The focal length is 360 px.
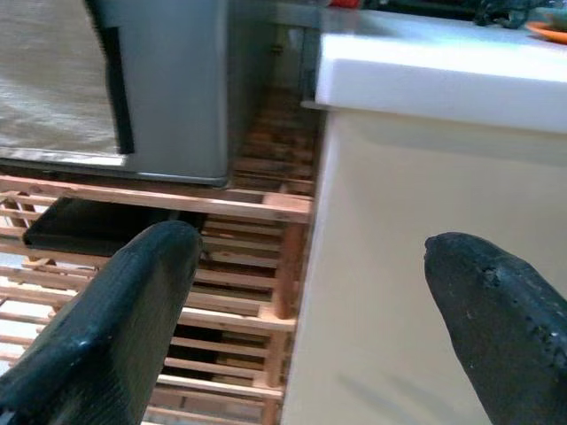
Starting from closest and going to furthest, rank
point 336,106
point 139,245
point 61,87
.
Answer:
point 139,245 → point 336,106 → point 61,87

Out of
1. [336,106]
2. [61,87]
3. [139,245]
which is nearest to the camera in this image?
[139,245]

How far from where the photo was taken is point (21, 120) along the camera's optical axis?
1.092 ft

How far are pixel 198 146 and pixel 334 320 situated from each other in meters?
0.243

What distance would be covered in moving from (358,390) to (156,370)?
47.6 centimetres

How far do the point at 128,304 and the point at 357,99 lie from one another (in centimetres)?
23.1

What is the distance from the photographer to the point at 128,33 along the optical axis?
0.292 meters

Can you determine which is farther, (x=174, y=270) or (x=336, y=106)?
(x=336, y=106)

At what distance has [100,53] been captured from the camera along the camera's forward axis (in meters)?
0.299

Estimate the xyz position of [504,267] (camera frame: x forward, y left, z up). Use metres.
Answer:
(0.072, -0.045, -0.012)

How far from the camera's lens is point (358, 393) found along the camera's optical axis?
1.596 ft

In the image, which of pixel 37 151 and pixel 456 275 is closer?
pixel 456 275

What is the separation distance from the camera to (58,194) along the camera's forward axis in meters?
0.374

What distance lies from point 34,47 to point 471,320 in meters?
0.364

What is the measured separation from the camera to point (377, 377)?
455 millimetres

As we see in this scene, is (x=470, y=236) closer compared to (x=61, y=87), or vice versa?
(x=470, y=236)

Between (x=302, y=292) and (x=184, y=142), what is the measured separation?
20.7 centimetres

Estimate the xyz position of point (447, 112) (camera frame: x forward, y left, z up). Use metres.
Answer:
(0.256, -0.119, 0.070)

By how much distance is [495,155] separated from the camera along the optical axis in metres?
0.276

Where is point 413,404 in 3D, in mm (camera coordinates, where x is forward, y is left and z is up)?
(477, -175, -264)

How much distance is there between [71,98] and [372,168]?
275 mm

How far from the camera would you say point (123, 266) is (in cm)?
6.9

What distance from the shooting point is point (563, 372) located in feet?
0.184
